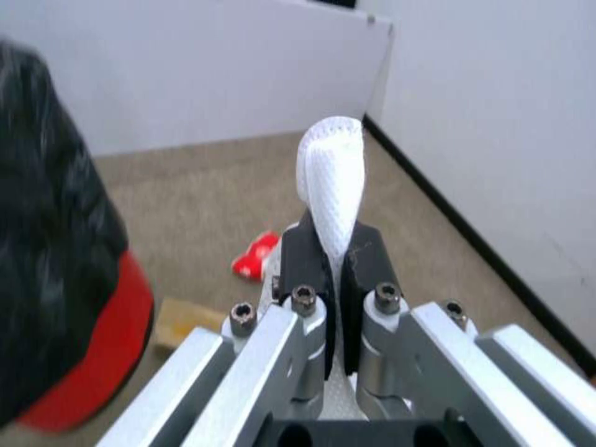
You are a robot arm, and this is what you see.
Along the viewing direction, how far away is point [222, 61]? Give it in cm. 99.6 cm.
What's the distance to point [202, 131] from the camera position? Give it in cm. 108.0 cm.
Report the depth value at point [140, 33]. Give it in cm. 81.7 cm.
